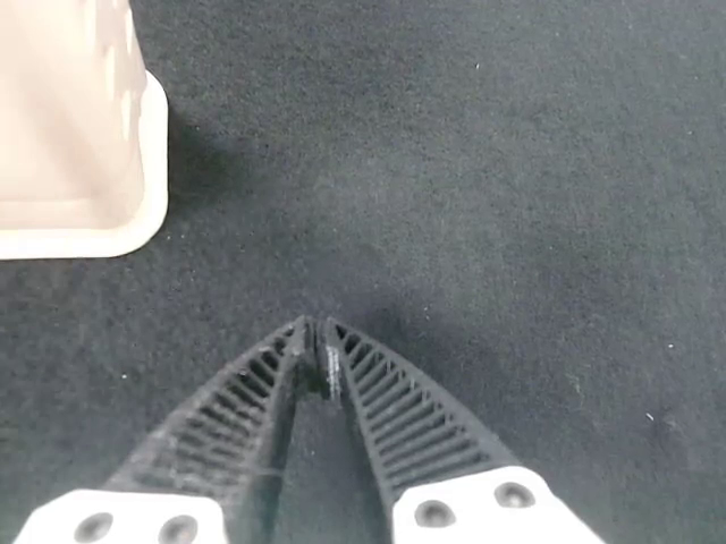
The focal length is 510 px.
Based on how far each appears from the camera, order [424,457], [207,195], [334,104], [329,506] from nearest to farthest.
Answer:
1. [424,457]
2. [329,506]
3. [207,195]
4. [334,104]

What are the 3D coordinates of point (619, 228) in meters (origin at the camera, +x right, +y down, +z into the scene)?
(0.101, -0.013, 0.198)

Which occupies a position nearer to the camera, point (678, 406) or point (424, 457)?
point (424, 457)

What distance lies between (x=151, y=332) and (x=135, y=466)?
7.4cm

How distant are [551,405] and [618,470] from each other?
29mm

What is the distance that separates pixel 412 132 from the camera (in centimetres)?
19.4

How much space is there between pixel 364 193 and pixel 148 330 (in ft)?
0.275

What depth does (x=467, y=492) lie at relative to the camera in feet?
0.262

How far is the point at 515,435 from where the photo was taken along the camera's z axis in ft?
0.541

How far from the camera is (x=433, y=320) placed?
0.172m

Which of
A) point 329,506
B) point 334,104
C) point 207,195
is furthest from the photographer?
point 334,104

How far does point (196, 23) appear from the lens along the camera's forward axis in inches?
7.56

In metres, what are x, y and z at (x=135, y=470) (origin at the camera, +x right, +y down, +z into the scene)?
(-0.036, 0.034, 0.085)

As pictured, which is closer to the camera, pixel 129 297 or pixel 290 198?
pixel 129 297

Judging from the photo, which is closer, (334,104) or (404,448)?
(404,448)

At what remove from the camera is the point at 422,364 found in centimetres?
16.7

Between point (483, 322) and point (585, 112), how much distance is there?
0.341 feet

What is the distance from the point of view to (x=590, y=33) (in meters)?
0.228

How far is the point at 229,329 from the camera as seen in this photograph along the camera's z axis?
15.9 centimetres

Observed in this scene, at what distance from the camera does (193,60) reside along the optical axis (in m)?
0.186

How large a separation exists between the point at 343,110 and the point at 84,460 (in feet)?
0.459

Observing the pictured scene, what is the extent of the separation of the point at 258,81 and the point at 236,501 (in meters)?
0.151

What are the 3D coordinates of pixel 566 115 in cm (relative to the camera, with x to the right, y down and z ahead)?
(8.5, -6.1, 21.1)
